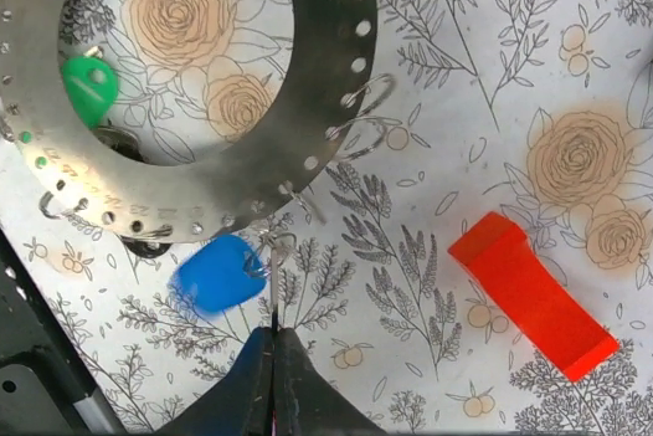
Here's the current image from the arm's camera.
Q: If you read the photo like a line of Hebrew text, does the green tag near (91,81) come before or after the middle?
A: After
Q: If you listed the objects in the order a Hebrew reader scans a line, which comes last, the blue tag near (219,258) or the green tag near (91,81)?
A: The green tag
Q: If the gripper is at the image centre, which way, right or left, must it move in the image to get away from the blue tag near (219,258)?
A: Right
